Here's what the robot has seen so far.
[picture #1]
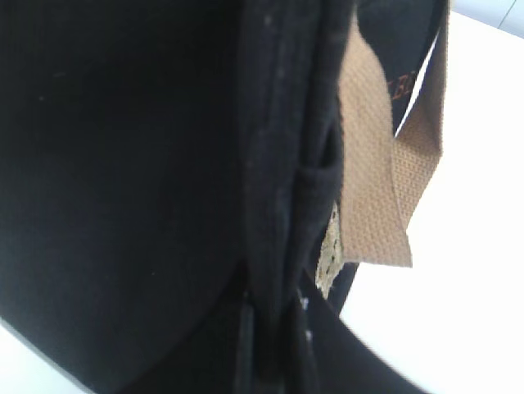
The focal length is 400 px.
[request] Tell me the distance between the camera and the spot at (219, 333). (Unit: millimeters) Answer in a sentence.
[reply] Looking through the camera, the spot at (219, 333) is about 80 mm away.
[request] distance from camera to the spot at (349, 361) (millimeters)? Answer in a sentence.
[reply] The distance between the lens and the spot at (349, 361) is 70 mm.
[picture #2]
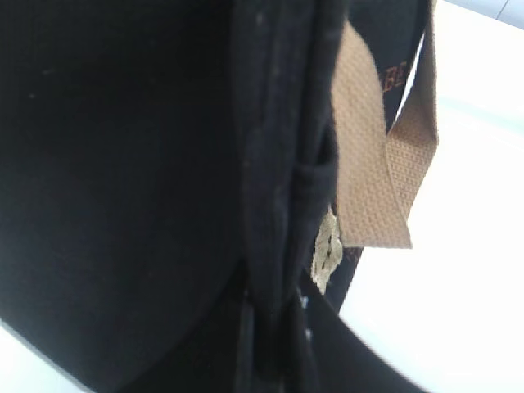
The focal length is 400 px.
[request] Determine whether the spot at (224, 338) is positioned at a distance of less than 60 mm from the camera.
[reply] no
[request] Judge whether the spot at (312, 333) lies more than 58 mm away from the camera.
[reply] yes
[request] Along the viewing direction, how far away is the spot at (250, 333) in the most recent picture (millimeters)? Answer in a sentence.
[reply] The spot at (250, 333) in the most recent picture sits 82 mm from the camera.
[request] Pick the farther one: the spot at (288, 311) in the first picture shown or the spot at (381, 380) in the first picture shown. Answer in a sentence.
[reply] Of the spot at (288, 311) in the first picture shown and the spot at (381, 380) in the first picture shown, the one farther from the camera is the spot at (288, 311) in the first picture shown.
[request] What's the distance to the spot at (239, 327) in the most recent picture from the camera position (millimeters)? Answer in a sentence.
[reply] The spot at (239, 327) in the most recent picture lies at roughly 82 mm from the camera.
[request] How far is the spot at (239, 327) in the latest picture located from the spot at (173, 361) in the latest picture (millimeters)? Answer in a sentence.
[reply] In the real scene, the spot at (239, 327) in the latest picture and the spot at (173, 361) in the latest picture are separated by 16 mm, point to point.
